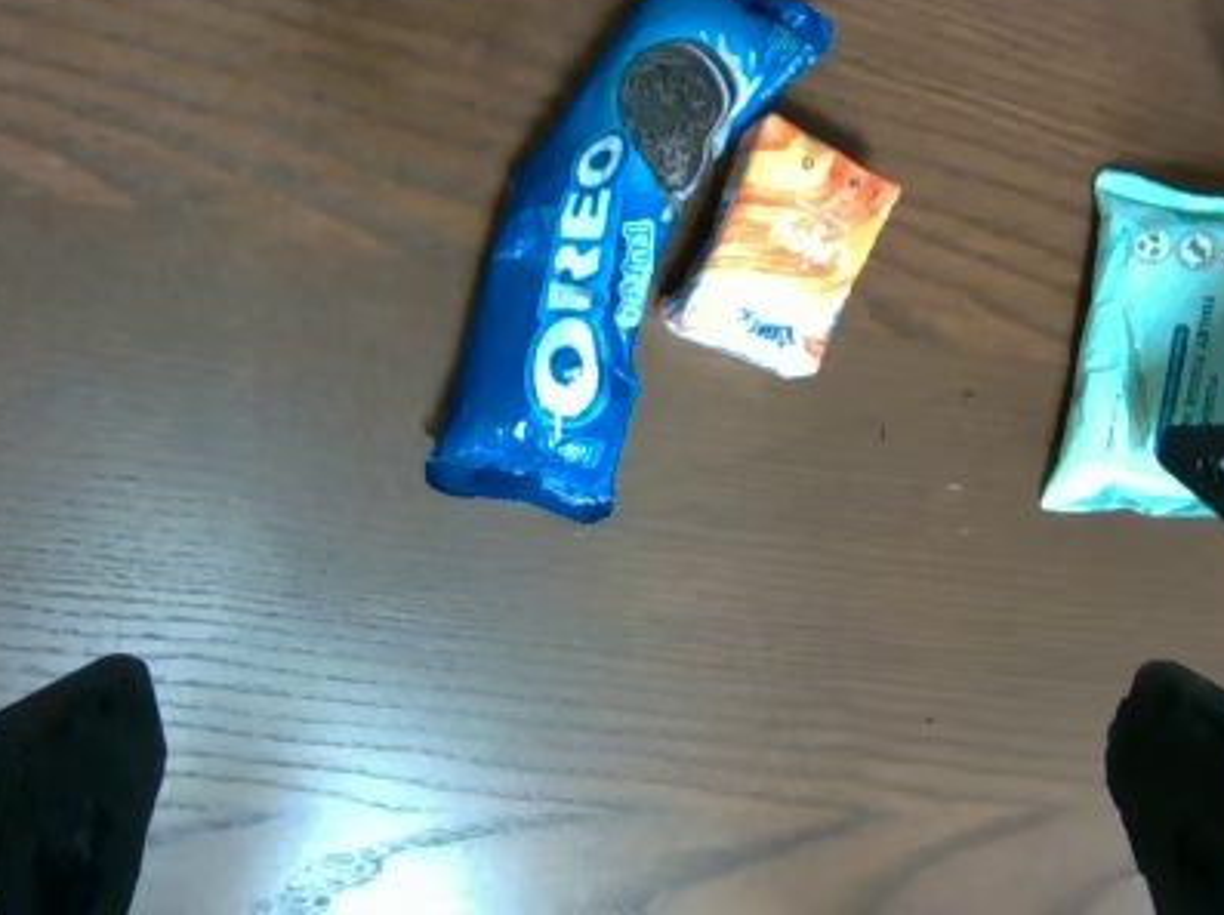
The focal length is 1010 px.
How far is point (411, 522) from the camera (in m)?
0.32
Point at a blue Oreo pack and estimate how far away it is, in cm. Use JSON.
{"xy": [716, 47], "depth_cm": 30.5}
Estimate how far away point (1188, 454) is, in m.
0.34
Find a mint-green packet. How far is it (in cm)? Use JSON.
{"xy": [1210, 263], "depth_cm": 37.6}
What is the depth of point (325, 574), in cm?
31.7
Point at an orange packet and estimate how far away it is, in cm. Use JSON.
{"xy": [756, 309], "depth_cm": 31.8}
